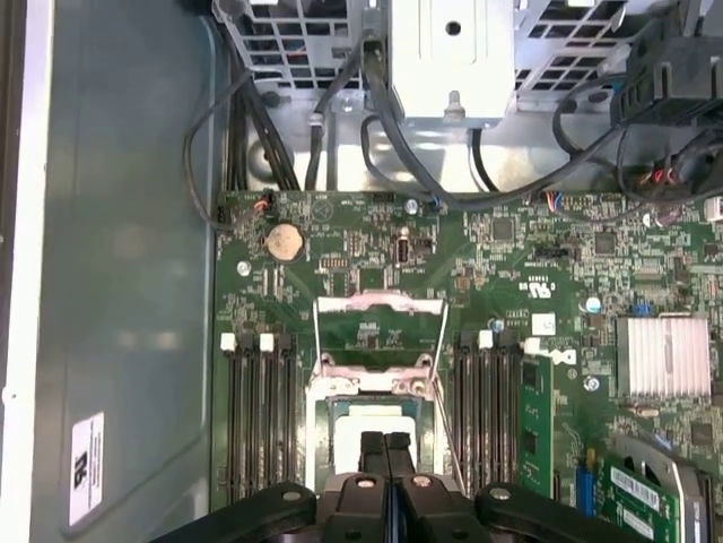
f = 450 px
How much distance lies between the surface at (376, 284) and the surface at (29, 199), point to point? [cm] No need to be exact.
The distance is about 17 cm.

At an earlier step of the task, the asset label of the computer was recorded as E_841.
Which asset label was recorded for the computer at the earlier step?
E_841

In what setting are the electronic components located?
They are mounted inside an open metal computer case.

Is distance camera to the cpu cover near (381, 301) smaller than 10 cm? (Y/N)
N

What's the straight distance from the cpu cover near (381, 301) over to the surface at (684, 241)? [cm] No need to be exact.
Looks like 18 cm.

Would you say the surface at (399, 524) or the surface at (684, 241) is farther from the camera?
The farther one is the surface at (684, 241).

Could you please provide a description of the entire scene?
A green motherboard populated with memory slots, chips and a silver finned heatsink is visible inside an open grey metal case. Black cables run across the upper part of the case, near perforated metal panels. At the bottom, a black two-fingered gripper reaches toward the processor socket, whose metal frame is raised.

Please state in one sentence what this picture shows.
The picture shows a black gripper positioned over the processor socket of a green circuit board inside an open computer case.

